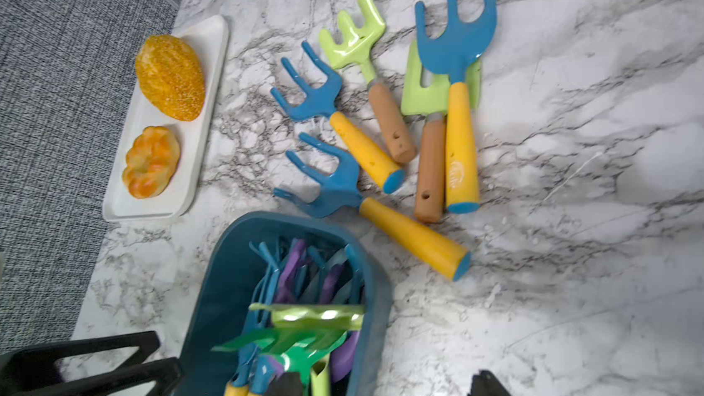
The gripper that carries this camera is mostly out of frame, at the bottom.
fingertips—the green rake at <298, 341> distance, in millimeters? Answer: 113
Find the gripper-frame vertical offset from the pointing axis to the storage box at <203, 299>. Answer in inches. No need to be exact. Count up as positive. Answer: -3
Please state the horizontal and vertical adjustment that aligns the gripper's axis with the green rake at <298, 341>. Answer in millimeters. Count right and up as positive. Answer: [-59, -60]
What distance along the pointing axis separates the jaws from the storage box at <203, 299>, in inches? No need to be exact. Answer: 5
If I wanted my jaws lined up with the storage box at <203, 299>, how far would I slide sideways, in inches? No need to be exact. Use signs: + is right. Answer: -6
